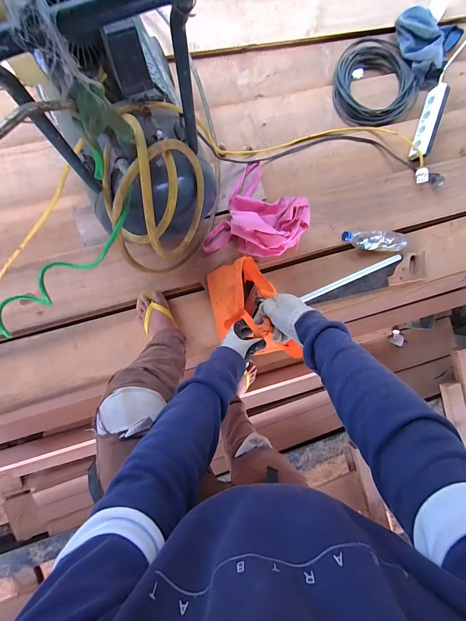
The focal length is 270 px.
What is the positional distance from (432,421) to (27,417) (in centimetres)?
138.8

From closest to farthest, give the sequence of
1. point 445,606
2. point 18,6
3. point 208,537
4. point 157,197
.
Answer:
1. point 445,606
2. point 18,6
3. point 208,537
4. point 157,197

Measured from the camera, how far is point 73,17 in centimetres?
22.3

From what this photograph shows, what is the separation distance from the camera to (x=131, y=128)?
398mm

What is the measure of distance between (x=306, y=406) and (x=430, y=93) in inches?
51.12

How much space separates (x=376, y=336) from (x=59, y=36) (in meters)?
1.384

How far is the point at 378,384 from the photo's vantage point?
35.2 centimetres

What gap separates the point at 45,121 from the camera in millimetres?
349

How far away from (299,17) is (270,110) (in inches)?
13.77

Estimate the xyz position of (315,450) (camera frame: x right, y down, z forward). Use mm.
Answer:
(377, 642, 1249)

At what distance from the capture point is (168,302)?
35.81 inches

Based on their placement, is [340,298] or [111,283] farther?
[340,298]

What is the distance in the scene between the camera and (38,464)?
120.1cm

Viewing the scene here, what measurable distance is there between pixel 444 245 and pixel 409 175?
288mm

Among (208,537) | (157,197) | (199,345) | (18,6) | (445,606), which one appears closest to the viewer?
(445,606)

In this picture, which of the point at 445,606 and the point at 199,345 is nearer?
the point at 445,606

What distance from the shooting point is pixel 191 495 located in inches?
13.77

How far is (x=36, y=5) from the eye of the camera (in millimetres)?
213

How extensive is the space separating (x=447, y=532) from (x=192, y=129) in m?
0.599

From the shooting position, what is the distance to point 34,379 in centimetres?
86.1

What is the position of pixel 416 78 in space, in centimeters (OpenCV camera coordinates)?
(66.9, -84.3, 99.2)

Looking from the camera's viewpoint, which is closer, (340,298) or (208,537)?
(208,537)

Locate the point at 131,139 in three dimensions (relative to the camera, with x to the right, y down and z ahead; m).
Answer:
(-0.152, -0.256, 0.408)
